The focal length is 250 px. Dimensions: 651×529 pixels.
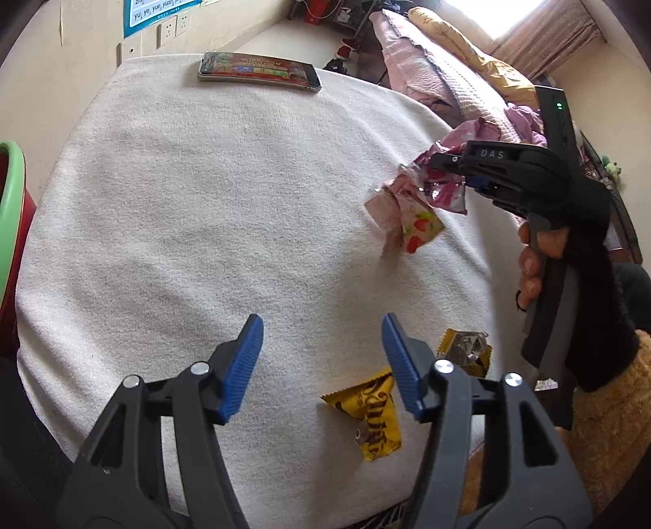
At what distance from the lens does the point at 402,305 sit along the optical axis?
0.667 feet

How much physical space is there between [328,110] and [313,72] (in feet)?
0.272

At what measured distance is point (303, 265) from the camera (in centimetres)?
18.3

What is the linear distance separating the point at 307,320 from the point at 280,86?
273 millimetres

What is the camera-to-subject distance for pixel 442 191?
0.722ft

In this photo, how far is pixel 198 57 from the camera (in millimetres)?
231

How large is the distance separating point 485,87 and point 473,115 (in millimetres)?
940

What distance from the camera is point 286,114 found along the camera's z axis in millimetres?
237

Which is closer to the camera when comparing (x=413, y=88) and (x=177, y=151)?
(x=177, y=151)

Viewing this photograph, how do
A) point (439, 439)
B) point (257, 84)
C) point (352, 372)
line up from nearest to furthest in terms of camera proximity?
point (439, 439) < point (352, 372) < point (257, 84)

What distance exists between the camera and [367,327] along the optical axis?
0.184 metres

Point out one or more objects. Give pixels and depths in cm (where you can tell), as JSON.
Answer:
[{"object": "yellow wrapper", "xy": [372, 415]}, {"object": "phone", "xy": [261, 71], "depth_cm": 24.4}, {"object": "pink wrapper", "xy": [444, 191], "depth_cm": 21.9}, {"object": "pale strawberry-print wrapper", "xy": [411, 224], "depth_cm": 19.8}]

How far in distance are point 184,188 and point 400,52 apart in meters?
0.855

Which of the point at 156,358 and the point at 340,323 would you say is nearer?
the point at 156,358

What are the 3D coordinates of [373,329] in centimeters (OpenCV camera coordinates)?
(3.8, 5.7, 18.5)

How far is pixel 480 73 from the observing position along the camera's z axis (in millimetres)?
1093

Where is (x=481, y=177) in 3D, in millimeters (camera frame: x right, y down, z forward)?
(155, -77, 204)

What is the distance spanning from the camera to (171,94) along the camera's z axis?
19.4 centimetres
